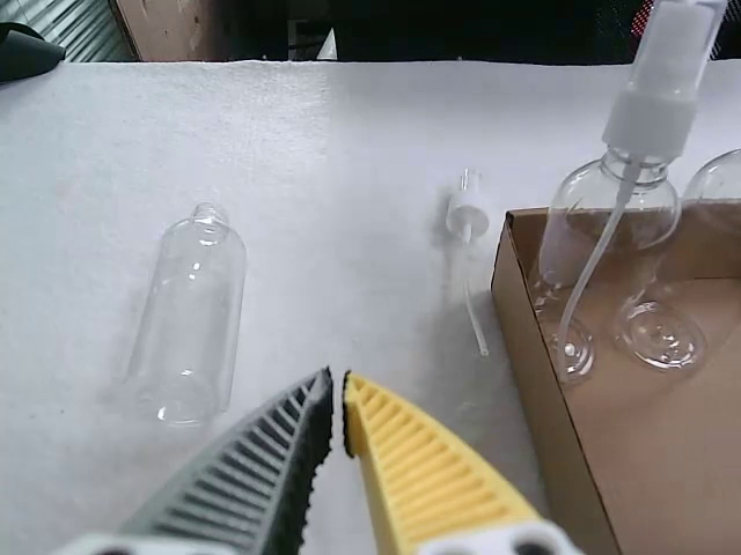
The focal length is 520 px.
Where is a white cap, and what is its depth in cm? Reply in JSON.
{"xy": [650, 124], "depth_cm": 14.9}
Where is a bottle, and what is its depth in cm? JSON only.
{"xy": [181, 367], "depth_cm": 23.9}
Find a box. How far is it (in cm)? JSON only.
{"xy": [637, 442], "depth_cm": 21.1}
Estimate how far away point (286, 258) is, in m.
0.28
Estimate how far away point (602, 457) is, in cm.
20.7
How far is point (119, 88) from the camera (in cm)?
41.5
